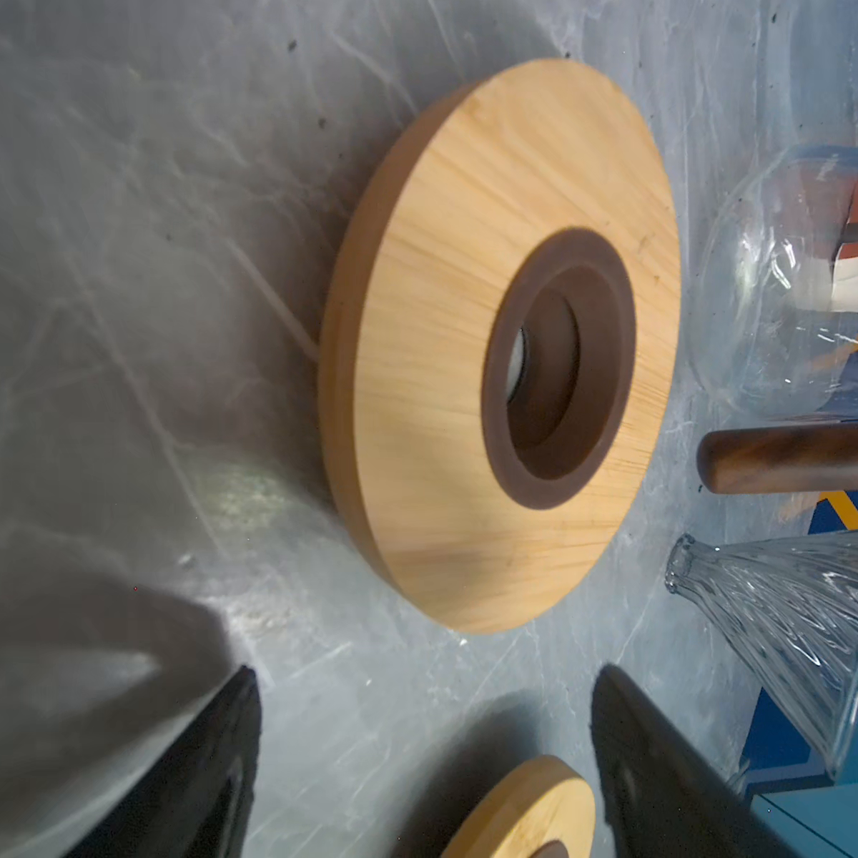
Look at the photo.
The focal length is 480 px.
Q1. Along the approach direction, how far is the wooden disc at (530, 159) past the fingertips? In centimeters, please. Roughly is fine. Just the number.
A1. 4

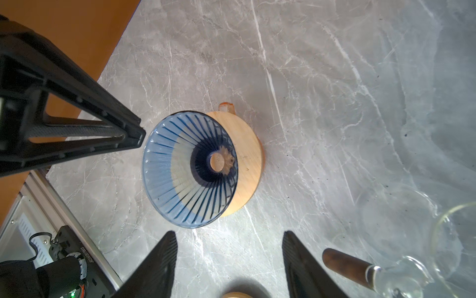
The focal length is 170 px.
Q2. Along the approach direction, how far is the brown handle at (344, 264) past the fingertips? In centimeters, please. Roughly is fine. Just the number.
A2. 4

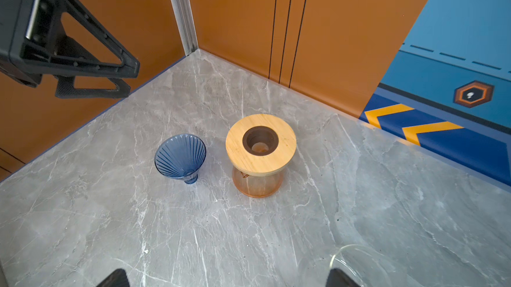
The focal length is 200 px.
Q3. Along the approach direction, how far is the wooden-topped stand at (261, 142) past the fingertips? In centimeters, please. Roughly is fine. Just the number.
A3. 27

